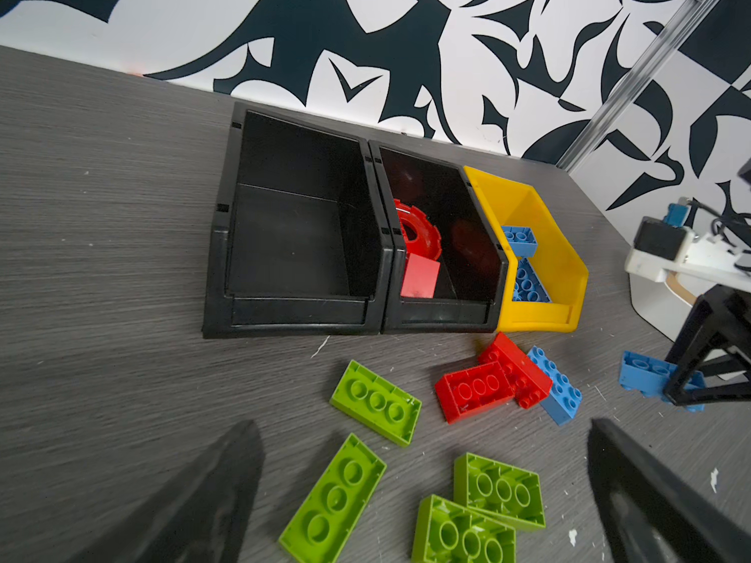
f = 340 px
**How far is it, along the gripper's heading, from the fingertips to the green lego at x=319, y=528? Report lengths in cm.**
4.4

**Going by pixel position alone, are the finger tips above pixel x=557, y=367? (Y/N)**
N.

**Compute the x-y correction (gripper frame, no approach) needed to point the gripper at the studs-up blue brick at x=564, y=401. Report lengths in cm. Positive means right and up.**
14.4, -18.4

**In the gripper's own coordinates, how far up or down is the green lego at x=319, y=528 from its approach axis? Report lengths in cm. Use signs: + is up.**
-13.1

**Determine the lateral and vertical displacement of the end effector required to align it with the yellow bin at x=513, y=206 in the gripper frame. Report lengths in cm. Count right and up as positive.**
13.3, -6.9

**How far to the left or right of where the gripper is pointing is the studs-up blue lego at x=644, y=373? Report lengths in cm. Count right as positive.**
20.6

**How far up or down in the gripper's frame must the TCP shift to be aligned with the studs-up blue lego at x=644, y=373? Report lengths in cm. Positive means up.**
-14.3

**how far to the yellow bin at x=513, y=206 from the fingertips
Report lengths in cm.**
39.9

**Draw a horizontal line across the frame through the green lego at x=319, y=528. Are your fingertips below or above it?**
Above.

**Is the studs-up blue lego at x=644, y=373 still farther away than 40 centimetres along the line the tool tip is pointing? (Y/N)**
N.

